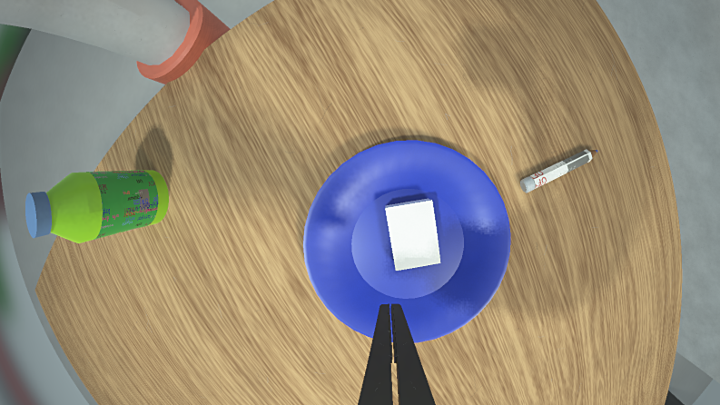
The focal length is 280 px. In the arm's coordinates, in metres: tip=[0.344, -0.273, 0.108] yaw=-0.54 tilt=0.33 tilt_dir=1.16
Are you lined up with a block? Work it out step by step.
Block: at (413, 233)
Where the gripper would land: (388, 269)
Gap right in the image ≈ 0.016 m
Gap up in the image ≈ 0.032 m
Image right, in the arm's axes = (cos(yaw), sin(yaw)) = (cos(-0.54), sin(-0.54)) = (0.858, -0.514)
Image up, in the arm's axes = (-sin(yaw), cos(yaw)) = (0.514, 0.858)
Move = gap right · image right + gap up · image up = 0.016 · (0.858, -0.514) + 0.032 · (0.514, 0.858) = (0.030, 0.019) m
New position = tip + move = (0.344, -0.273) + (0.030, 0.019) = (0.374, -0.254) m
Distance to move = √(0.030² + 0.019²) = 0.036 m
Lined up (within 0.02 m)? 0.036 ≥ 0.02, so no
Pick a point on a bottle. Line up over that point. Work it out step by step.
Bottle: at (97, 204)
Where the gripper would land: (388, 269)
Gap right in the image ≈ -0.203 m
Gap up in the image ≈ 0.060 m
Image right, in the arm's axes = (cos(yaw), sin(yaw)) = (cos(-0.54), sin(-0.54)) = (0.858, -0.514)
Image up, in the arm's axes = (-sin(yaw), cos(yaw)) = (0.514, 0.858)
Move = gap right · image right + gap up · image up = -0.203 · (0.858, -0.514) + 0.060 · (0.514, 0.858) = (-0.143, 0.156) m
New position = tip + move = (0.344, -0.273) + (-0.143, 0.156) = (0.201, -0.117) m
Distance to move = √((-0.143)² + 0.156²) = 0.212 m
Lined up before moving (within 0.02 m)? 0.212 ≥ 0.02, so no
